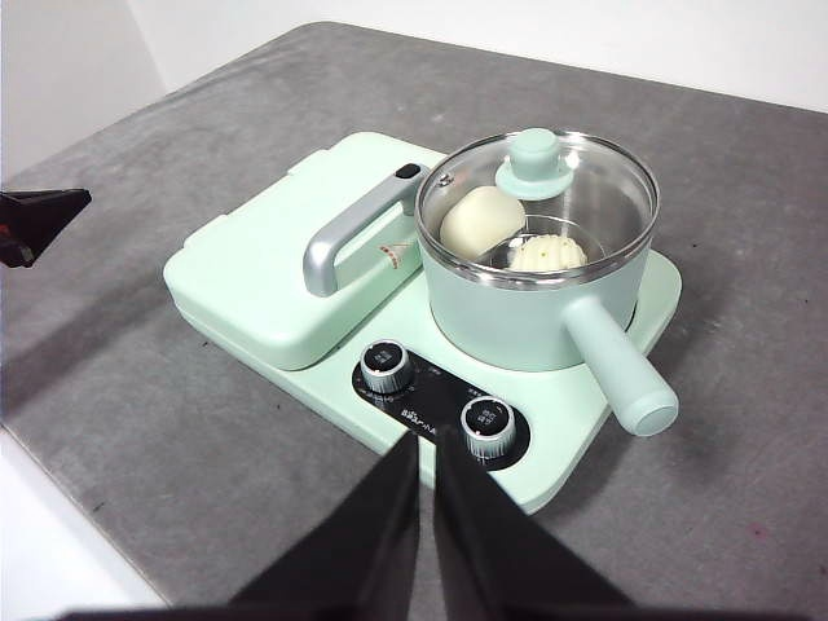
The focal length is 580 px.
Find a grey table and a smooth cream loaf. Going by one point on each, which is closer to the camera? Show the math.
Grey table: at (802, 325), depth: about 46.5 cm
Smooth cream loaf: at (481, 219), depth: about 41.5 cm
Comparison: 41.5 < 46.5
Closer: smooth cream loaf
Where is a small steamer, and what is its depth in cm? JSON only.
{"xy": [537, 277], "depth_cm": 33.8}
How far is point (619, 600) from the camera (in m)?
0.068
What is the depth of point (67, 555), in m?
0.404
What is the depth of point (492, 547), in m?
0.077
